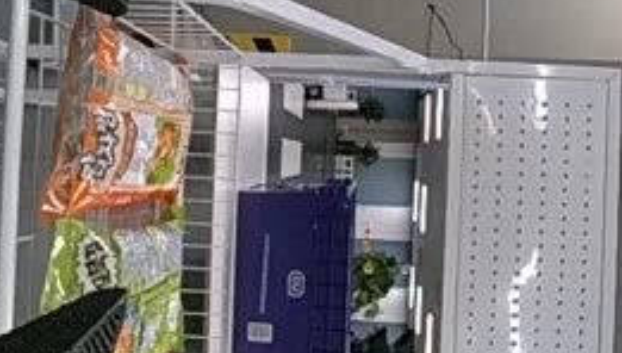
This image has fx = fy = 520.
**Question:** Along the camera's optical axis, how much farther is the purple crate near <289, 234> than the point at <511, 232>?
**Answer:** 2.9 feet.

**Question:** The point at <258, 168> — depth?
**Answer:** 5.4 feet.

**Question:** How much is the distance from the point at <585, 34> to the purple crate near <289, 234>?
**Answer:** 5.2 feet.

